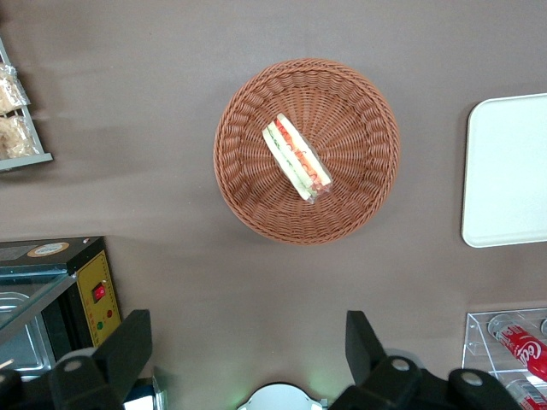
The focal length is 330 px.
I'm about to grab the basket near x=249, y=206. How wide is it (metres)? 0.289m
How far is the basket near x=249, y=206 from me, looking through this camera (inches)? 22.3in
